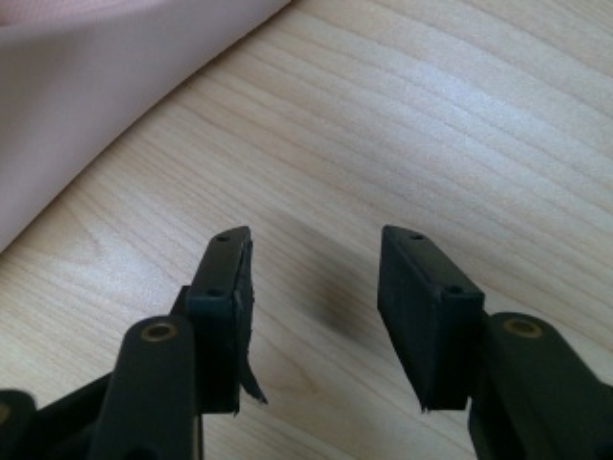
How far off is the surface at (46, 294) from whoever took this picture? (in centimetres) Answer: 13.0 centimeters
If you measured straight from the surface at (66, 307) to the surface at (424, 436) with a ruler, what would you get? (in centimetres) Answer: 12.0 centimeters
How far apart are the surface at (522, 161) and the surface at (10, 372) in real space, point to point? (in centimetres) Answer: 17.7 centimeters
